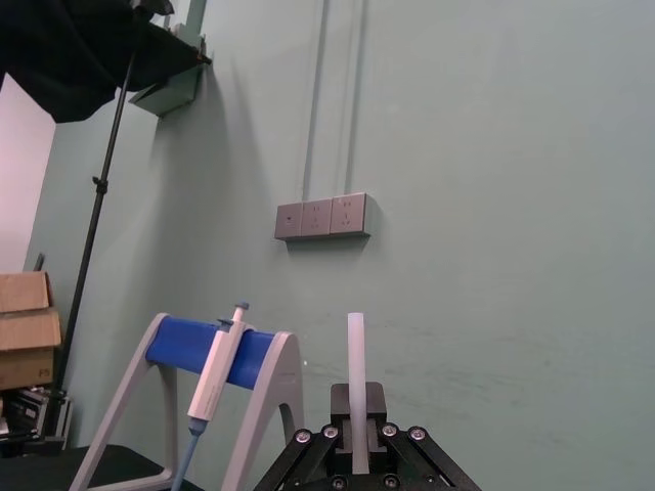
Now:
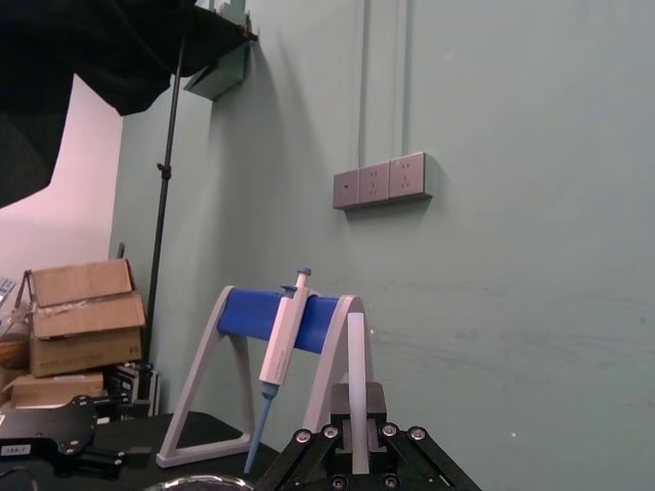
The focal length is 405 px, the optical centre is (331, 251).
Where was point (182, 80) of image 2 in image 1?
[128, 94]
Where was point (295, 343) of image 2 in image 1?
[227, 377]
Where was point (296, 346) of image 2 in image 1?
[228, 380]
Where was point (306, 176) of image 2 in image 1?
[250, 203]
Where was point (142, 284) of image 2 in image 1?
[62, 301]
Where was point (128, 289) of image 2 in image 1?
[44, 306]
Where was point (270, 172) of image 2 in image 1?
[214, 196]
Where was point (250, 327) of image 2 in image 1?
[181, 359]
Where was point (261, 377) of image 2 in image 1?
[190, 413]
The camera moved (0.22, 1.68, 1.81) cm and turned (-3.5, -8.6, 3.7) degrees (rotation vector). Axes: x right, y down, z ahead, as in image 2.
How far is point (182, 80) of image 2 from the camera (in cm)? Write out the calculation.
Match in image 1: (128, 94)
Lens distortion: small
Corrected for the turn = (128, 94) rotated by (3.5, 8.6, -3.7) degrees = (186, 87)
Parallax in y = 87 - 80 = 7 px, too small to triangulate
Depth by eye ~ 171.9 cm
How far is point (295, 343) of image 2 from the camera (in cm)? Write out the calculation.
Match in image 1: (227, 377)
Lens distortion: small
Corrected for the turn = (227, 377) rotated by (3.5, 8.6, -3.7) degrees = (298, 352)
Parallax in y = 352 - 343 = 9 px, too small to triangulate
Depth by eye ~ 49.5 cm
